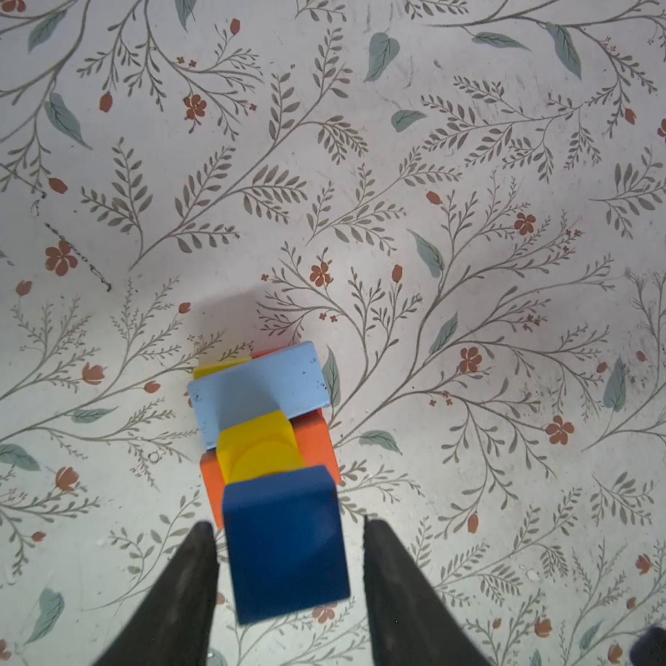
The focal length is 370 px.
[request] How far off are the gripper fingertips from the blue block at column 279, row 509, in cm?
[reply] Around 0.9 centimetres, I'd say.
